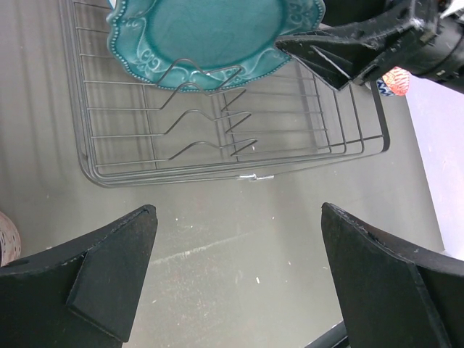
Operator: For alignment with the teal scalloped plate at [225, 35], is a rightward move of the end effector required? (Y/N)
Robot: N.
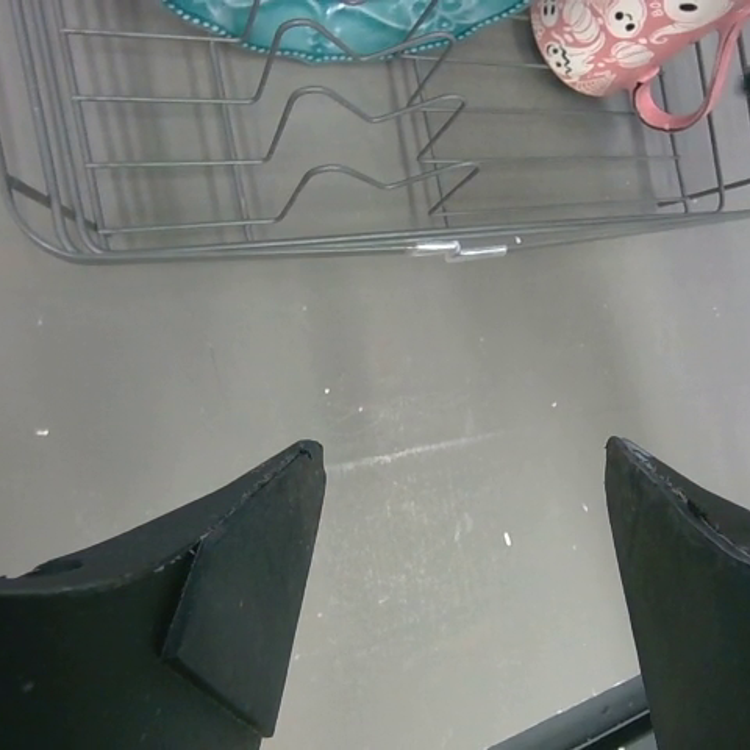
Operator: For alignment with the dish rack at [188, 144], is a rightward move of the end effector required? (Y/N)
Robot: N.
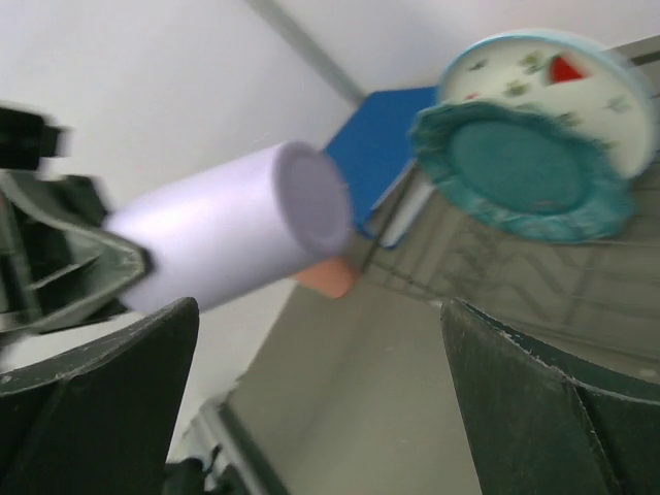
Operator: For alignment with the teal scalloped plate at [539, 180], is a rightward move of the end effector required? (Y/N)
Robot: Y.
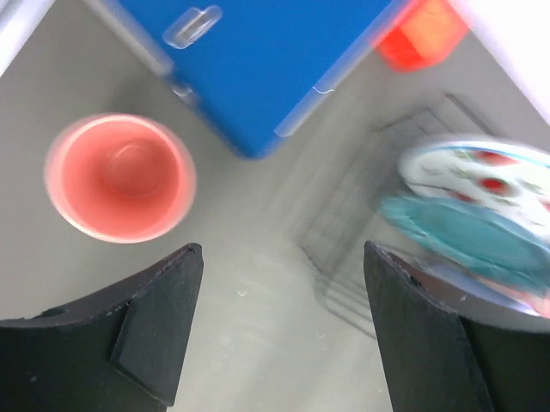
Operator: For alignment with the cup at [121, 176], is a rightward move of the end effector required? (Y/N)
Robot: N.
